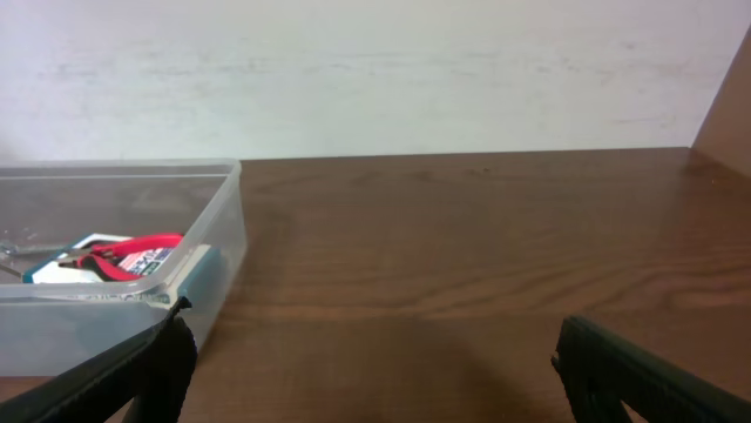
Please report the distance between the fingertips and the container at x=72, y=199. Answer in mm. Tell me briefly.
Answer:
Around 443 mm, I'd say.
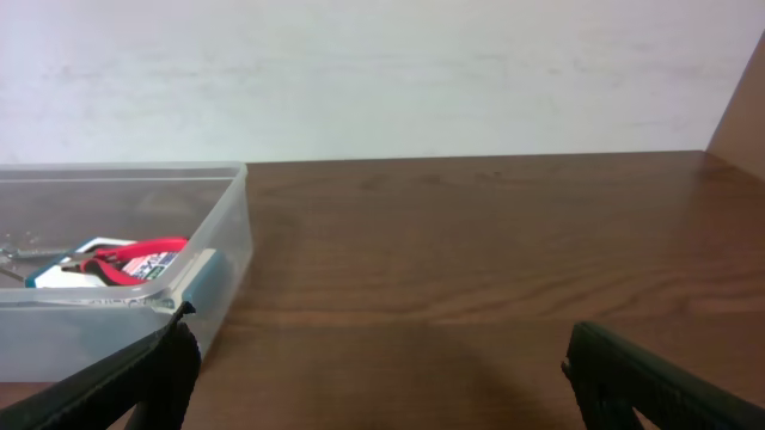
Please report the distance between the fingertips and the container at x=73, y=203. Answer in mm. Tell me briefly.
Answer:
Around 448 mm, I'd say.
